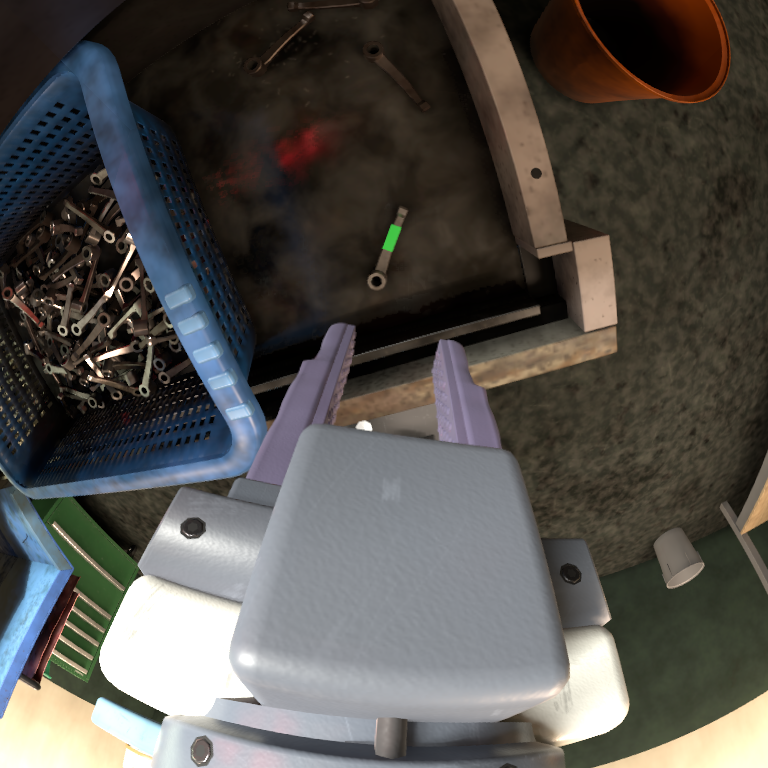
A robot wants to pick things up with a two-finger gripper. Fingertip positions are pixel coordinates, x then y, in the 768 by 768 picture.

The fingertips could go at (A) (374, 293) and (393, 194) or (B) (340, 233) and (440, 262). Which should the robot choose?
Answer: A

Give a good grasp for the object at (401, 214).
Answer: [[370, 293], [409, 197]]

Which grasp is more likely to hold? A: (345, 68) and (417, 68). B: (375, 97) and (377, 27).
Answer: B

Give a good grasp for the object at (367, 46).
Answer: [[373, 38], [389, 98]]

